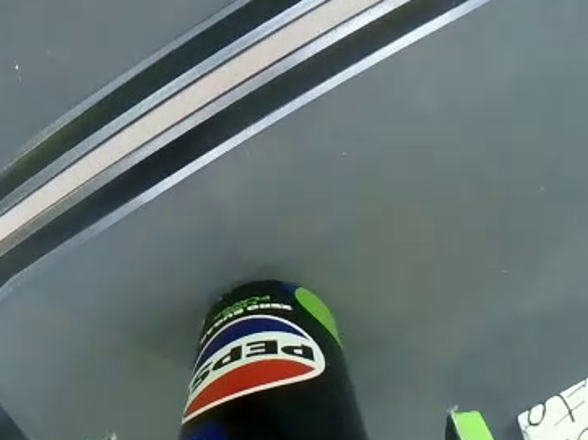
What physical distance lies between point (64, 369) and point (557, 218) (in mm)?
210

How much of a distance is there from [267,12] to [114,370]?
5.90 inches

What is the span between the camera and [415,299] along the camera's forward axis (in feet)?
0.735

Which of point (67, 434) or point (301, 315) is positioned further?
point (67, 434)

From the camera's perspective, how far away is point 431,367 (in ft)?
0.761

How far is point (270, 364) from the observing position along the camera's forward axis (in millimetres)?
147

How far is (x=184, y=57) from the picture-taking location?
19.8 centimetres

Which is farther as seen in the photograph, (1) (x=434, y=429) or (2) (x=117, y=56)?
(1) (x=434, y=429)

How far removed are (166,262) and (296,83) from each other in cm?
8.1

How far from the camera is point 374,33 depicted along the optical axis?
0.200m

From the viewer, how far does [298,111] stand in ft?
0.672

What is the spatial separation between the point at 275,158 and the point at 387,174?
41 millimetres

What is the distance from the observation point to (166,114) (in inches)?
7.95

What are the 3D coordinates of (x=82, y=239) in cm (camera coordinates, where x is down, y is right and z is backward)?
(0.6, -7.9, -21.0)

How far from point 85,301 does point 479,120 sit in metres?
0.165

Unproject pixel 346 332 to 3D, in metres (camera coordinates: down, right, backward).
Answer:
(0.044, 0.021, -0.226)

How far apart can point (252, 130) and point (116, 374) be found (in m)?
0.111

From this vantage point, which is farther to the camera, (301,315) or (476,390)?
(476,390)

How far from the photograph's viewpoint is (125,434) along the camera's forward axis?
0.230 m

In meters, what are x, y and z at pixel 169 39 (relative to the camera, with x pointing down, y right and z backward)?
(-0.064, -0.042, -0.196)

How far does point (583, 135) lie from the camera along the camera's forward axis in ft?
0.698
